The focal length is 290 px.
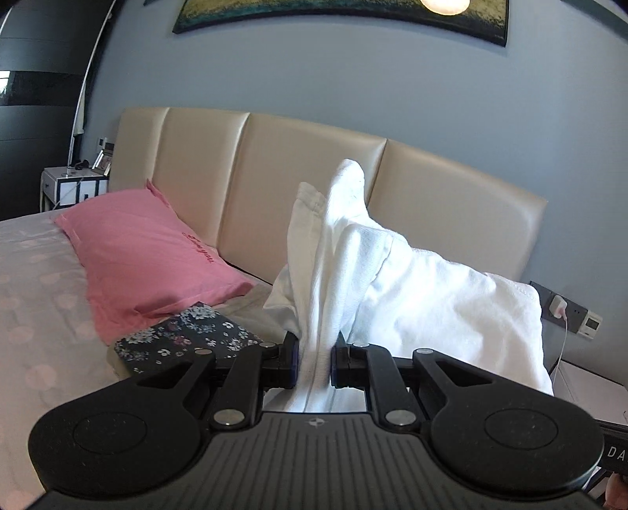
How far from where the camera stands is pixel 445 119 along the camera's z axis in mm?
715

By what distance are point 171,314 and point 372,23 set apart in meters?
1.058

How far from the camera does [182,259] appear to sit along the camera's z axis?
0.690 meters

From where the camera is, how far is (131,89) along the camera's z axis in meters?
1.225

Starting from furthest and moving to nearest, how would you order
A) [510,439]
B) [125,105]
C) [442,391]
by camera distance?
[125,105] → [442,391] → [510,439]

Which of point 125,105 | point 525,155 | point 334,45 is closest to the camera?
point 525,155

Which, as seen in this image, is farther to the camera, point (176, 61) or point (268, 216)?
point (176, 61)

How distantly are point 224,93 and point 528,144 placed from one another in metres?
1.089

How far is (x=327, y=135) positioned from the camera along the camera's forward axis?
764 mm

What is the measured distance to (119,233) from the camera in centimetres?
68.0

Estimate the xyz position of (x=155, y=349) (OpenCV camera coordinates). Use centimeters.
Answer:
(-23.9, 12.9, 37.7)

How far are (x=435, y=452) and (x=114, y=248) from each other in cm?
80.3

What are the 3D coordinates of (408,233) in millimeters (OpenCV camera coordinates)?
(242, -76, 733)

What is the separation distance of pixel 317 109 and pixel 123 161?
39.95 inches

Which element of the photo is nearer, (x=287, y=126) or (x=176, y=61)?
(x=287, y=126)

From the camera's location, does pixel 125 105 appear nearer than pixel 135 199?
No

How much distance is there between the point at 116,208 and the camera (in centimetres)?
77.8

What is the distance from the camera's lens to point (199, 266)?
27.55 inches

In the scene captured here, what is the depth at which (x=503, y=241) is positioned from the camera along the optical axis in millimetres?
633

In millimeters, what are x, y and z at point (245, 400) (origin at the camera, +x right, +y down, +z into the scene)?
(-18, 35, 67)

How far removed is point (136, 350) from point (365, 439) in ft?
1.371

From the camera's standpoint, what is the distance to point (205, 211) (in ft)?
3.212

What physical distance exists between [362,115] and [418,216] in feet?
1.194
